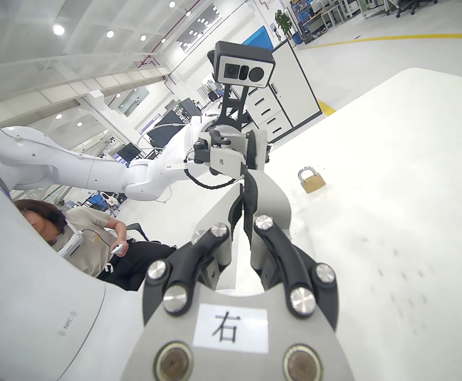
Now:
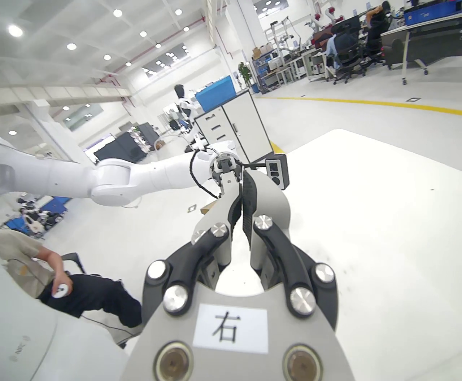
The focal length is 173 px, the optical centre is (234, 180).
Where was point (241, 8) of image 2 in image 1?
out of view
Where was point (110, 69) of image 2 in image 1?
[148, 49]
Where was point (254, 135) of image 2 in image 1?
[299, 94]
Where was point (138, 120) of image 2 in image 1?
[180, 97]
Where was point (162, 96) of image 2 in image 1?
[199, 67]
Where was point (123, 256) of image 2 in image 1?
[178, 224]
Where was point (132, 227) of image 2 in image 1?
[184, 199]
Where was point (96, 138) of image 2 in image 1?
[148, 120]
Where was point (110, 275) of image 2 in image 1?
[167, 241]
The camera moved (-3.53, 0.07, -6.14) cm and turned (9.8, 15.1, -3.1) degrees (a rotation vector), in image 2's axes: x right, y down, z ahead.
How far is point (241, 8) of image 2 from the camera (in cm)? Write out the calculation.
In image 1: out of view, so can't triangulate
Depth by eye ≈ 491.0 cm
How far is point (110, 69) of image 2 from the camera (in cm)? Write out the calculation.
In image 1: (148, 49)
Lens distortion: too large to triangulate
Depth by eye ≈ 554.1 cm
